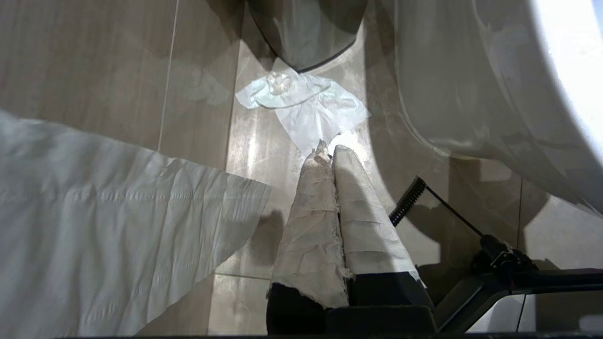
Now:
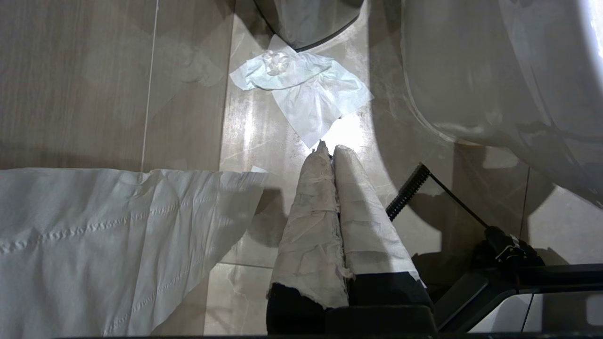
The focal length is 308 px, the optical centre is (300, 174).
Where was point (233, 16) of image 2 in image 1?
[240, 41]
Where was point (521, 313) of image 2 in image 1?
[515, 314]
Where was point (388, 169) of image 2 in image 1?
[386, 183]
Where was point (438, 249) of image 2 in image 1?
[437, 261]
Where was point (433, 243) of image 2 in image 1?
[432, 255]
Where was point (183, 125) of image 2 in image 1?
[193, 138]
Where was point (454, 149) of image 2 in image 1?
[449, 163]
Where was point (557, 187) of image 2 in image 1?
[550, 199]
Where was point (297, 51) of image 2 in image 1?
[298, 72]
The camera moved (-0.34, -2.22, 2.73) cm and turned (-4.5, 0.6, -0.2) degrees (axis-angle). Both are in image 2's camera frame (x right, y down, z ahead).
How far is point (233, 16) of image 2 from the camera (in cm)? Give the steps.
Same point in image 1: (240, 41)
Lens distortion: small
Without the rotation = (240, 41) rotated by (4.5, -0.6, 0.2) degrees = (235, 11)
Parallax in y = 11 - 16 = -5 px, too small to triangulate
Depth ≈ 61.7 cm
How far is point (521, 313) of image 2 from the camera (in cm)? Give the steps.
Same point in image 1: (515, 314)
Lens distortion: small
Without the rotation = (515, 314) rotated by (4.5, -0.6, 0.2) degrees = (503, 286)
Parallax in y = 286 - 313 = -27 px
Pixels from centre = 286 - 174 = 112 px
Depth = (focal length × move down - pixels from centre × move ahead) / parallax = (308 × (-2.22) - 112 × 2.73) / (-27) = (-683.76 - 305.76) / (-27) = -989.52 / (-27) = 36.6 cm
